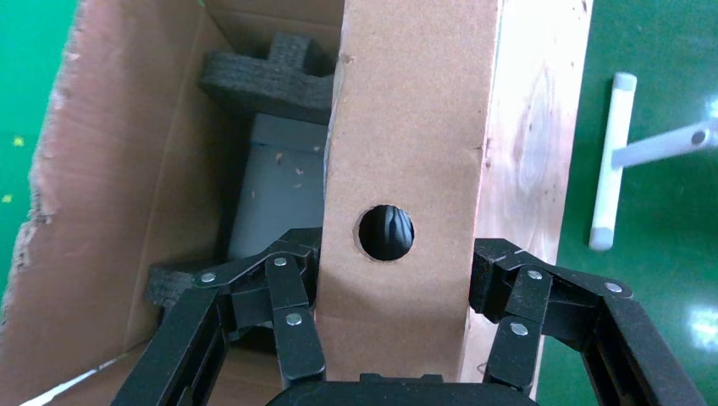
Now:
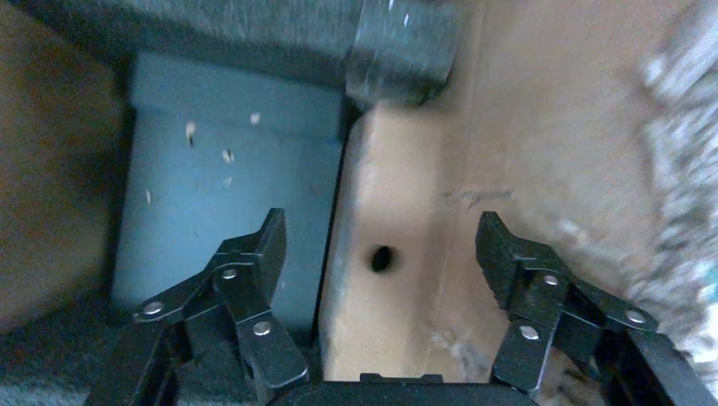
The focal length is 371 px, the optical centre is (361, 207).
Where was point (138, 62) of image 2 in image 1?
[255, 118]
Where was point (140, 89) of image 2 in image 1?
[255, 133]
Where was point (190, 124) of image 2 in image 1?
[279, 152]
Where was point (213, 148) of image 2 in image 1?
[291, 166]
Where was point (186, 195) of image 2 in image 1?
[274, 194]
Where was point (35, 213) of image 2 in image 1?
[197, 199]
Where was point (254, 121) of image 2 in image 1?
[316, 150]
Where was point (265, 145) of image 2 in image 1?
[321, 165]
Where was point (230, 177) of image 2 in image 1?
[300, 183]
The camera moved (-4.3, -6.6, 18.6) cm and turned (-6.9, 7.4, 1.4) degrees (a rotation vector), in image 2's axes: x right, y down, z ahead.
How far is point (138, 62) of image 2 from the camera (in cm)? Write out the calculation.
Match in image 1: (255, 118)
Lens distortion: small
With the camera's turn undone = (255, 118) rotated by (6.9, -7.4, -1.4) degrees = (193, 67)
Disparity in x = 193 − 138 = 55 px
Pixels from centre = 193 − 361 = -168 px
Depth = (focal length × move right − pixels from centre × move ahead) ÷ disparity = (371 × (-4.3) − (-168) × 18.6) ÷ 55 = (-1595.3 − (-3124.8)) ÷ 55 = 1529.5 ÷ 55 = 27.8 cm
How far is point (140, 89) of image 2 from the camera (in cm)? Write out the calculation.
Match in image 1: (255, 133)
Lens distortion: small
With the camera's turn undone = (255, 133) rotated by (6.9, -7.4, -1.4) degrees = (194, 84)
Disparity in x = 194 − 140 = 54 px
Pixels from centre = 194 − 361 = -167 px
Depth = (focal length × move right − pixels from centre × move ahead) ÷ disparity = (371 × (-4.3) − (-167) × 18.6) ÷ 54 = (-1595.3 − (-3106.2)) ÷ 54 = 1510.9 ÷ 54 = 28.0 cm
